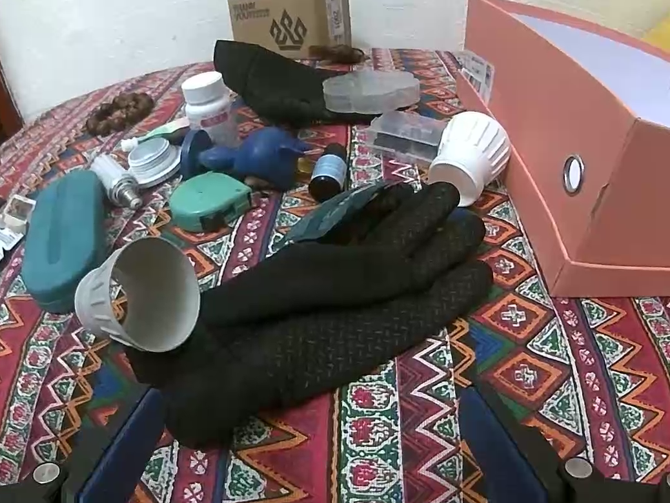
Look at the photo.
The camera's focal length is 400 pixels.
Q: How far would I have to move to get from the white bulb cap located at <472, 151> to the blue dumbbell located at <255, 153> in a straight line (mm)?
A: Roughly 160 mm
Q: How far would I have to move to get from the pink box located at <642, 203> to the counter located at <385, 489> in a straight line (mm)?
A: Roughly 195 mm
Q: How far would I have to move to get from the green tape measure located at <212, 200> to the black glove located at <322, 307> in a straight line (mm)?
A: Roughly 129 mm
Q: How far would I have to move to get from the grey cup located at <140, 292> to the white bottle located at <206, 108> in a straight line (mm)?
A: Roughly 191 mm
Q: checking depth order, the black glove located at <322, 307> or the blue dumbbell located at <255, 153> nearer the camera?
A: The black glove
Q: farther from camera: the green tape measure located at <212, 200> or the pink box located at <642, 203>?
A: The green tape measure
